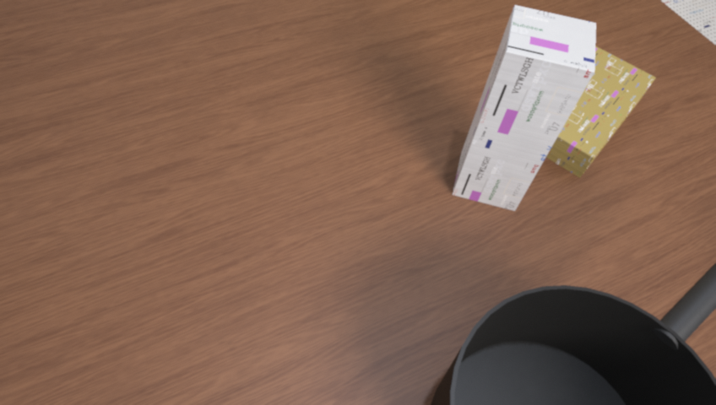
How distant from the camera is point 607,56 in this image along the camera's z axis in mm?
690

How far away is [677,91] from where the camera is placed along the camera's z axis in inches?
28.27

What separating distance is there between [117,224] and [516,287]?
41.4 cm

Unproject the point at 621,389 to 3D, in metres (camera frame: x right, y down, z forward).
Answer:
(0.236, 0.167, 0.474)

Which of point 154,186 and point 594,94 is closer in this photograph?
point 154,186

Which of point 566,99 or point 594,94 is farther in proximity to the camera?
point 594,94

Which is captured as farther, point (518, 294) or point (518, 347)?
point (518, 347)

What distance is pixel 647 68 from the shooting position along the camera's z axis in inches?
29.14

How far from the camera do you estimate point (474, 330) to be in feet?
1.28

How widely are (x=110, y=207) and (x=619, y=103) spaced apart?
59.6 cm

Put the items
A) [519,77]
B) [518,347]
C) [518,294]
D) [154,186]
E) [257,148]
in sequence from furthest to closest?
[257,148], [154,186], [518,347], [519,77], [518,294]

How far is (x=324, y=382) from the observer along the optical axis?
1.555 ft

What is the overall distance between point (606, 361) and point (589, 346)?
1.9 centimetres

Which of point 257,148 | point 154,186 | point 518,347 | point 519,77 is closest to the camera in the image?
point 519,77

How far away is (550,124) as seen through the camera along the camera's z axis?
47.6cm

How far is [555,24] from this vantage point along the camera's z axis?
17.75 inches

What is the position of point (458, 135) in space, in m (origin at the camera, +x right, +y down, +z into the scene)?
(0.123, -0.082, 0.648)

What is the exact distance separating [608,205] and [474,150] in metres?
0.19

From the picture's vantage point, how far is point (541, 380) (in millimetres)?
483

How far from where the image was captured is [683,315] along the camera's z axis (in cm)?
40.5

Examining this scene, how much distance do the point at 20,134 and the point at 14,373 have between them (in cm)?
28.2

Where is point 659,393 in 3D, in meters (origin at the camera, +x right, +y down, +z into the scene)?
(0.246, 0.156, 0.434)

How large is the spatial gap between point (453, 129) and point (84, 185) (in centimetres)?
42.7
